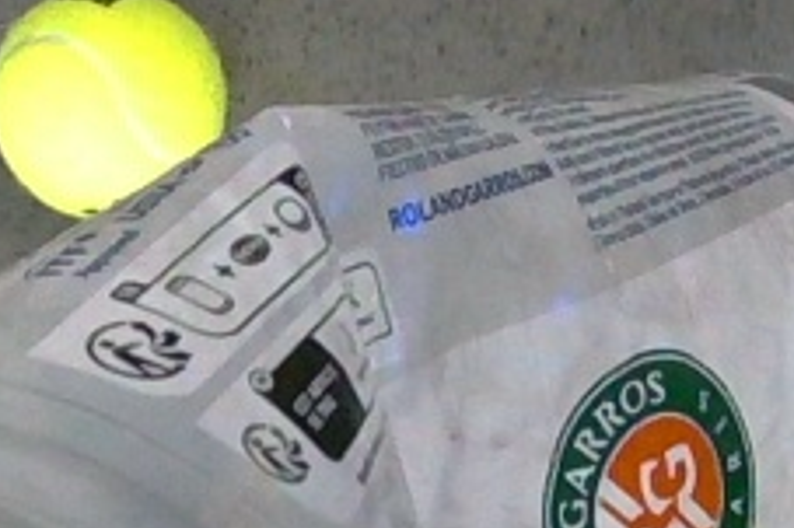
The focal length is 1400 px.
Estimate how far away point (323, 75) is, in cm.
41.6
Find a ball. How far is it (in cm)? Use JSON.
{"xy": [106, 85], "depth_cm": 38.0}
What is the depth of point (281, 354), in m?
0.091
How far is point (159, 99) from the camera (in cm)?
38.4
